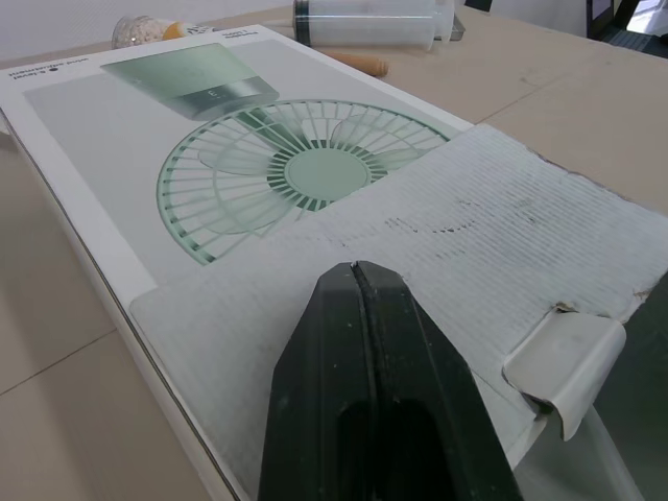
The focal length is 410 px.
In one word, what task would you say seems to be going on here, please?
Grasping
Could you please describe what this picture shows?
A dark gripper reaches over a worn, ridged white sheet lying on a box printed with a green fan, with a large clear syringe and other items on the tan surface behind it.
What's the straight distance from point (284, 189) over to the corrugated top panel at (501, 240)? No need to be exact. Spell it out.
sixty-nine millimetres
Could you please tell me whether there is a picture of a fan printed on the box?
Yes, a green fan is printed on the box.
